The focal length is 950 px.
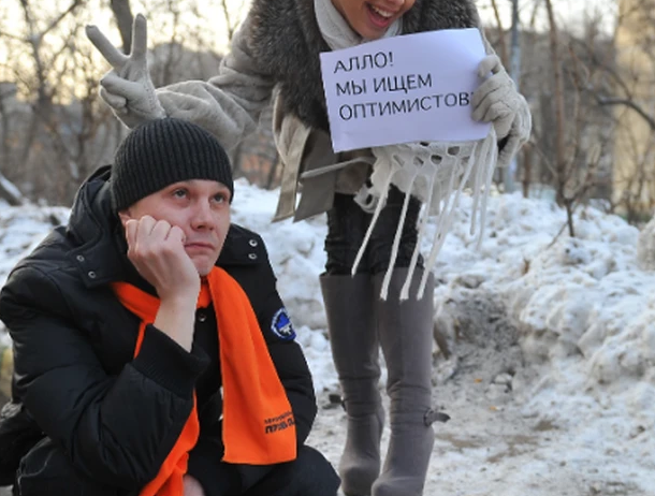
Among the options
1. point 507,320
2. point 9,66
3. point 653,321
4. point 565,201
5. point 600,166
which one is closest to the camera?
point 653,321

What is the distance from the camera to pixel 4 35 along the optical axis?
403 inches

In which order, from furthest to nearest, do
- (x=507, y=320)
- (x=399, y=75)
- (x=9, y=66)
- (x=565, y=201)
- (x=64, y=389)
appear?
(x=9, y=66) → (x=565, y=201) → (x=507, y=320) → (x=399, y=75) → (x=64, y=389)

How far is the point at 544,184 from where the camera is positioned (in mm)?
9968

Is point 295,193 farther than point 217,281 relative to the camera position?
Yes

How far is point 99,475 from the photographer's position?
189 cm

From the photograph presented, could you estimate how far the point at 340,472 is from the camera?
276 cm

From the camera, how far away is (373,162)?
8.80ft

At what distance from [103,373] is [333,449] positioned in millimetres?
1317

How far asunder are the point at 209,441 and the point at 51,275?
50 centimetres

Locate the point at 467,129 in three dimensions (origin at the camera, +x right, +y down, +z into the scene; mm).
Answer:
(359, -303, 2419)

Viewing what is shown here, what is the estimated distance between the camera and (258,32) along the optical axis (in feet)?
8.78

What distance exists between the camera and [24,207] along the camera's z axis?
10393mm

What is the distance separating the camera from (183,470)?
78.1 inches

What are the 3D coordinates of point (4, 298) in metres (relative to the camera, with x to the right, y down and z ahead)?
(-0.66, 0.11, 1.95)

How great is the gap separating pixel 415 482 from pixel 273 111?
121 centimetres

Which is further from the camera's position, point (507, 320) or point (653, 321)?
point (507, 320)

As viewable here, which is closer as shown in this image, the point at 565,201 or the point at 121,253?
the point at 121,253

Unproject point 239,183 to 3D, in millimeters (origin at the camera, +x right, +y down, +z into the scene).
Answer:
(-784, -582, 8496)

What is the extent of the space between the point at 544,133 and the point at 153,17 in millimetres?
5418

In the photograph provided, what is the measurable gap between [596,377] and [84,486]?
7.63 feet

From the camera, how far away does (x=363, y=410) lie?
2809 mm

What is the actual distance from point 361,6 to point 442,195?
561mm
